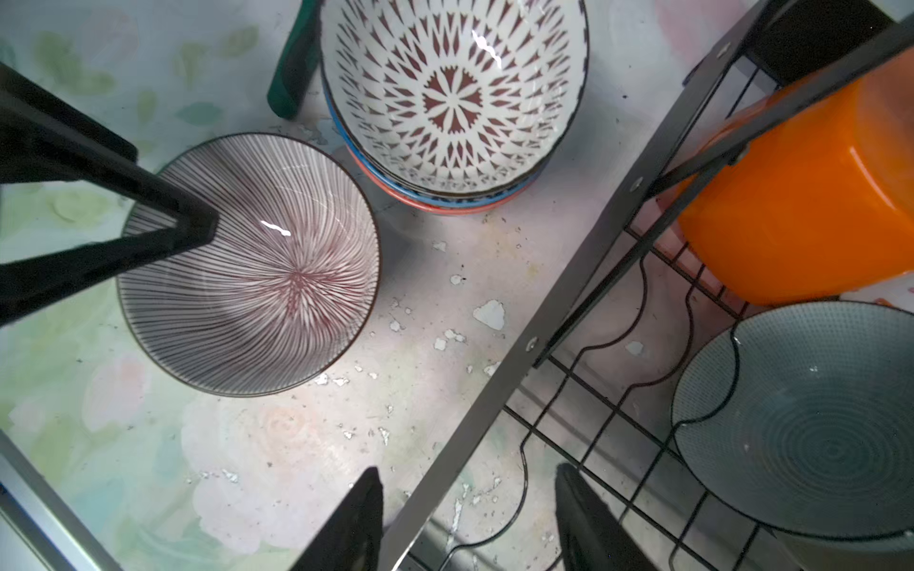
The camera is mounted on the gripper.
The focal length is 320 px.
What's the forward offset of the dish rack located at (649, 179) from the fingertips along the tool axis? Roughly 10 centimetres.
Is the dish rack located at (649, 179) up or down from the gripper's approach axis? It's up.
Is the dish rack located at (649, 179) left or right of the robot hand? Right, no doubt.
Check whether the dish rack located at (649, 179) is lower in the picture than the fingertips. No.
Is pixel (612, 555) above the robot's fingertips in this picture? No.
